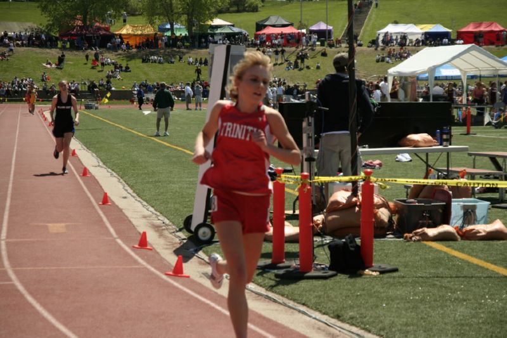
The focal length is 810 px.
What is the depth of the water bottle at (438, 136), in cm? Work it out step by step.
Opposite edges: (437, 129), (438, 145)
True size ≈ 25.5 cm
Size in the image = √((438 - 437)² + (145 - 129)²) = 16 px
Distance = focal length × true size / size in the image = 810 × 25.5 / 16 = 1290.9 cm
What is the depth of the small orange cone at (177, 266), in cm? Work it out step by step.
Opposite edges: (166, 275), (188, 275)
True size ≈ 23.7 cm
Size in the image = 188 - 166 = 22 px
Distance = focal length × true size / size in the image = 810 × 23.7 / 22 = 872.6 cm
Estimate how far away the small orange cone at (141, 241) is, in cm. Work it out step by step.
Opposite edges: (133, 246), (151, 246)
True size ≈ 23.1 cm
Size in the image = 151 - 133 = 18 px
Distance = focal length × true size / size in the image = 810 × 23.1 / 18 = 1039.5 cm
